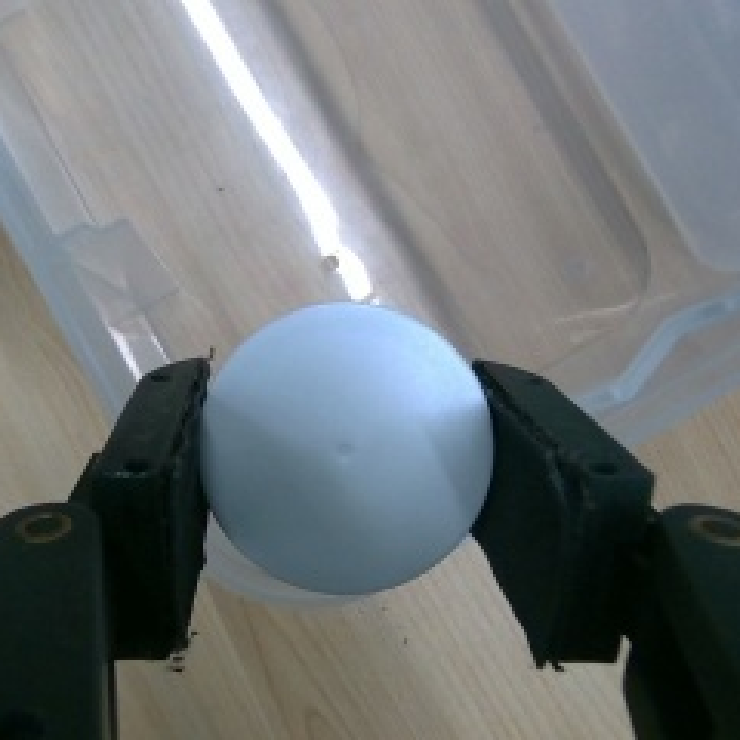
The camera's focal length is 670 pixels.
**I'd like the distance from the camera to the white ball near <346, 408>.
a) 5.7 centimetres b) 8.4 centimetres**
b

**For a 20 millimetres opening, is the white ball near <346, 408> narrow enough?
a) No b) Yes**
a

